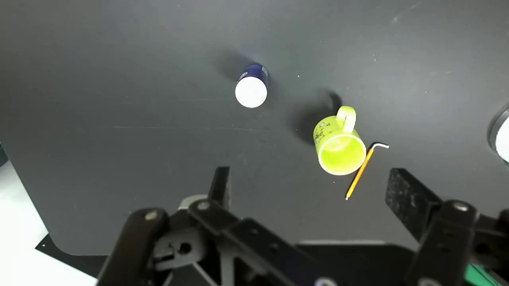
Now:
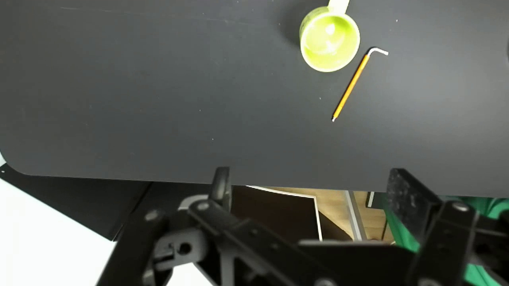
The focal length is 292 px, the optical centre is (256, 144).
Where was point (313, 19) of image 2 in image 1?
[327, 137]
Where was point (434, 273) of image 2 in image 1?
on the gripper
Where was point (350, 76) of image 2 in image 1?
hidden
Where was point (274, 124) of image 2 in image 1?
[295, 204]
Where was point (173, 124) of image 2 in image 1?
hidden
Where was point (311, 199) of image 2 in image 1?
hidden
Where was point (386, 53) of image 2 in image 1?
[387, 146]
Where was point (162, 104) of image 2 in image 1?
[197, 193]
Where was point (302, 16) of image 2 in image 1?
[314, 123]
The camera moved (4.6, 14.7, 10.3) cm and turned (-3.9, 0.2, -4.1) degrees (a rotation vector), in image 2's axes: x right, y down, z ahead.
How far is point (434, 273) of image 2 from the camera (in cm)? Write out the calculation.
Match in image 1: it moves with the camera, so can't triangulate
Estimated depth: about 7.2 cm
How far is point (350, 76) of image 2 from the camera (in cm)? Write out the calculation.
Match in image 1: hidden, so can't triangulate
Estimated depth: about 55.6 cm
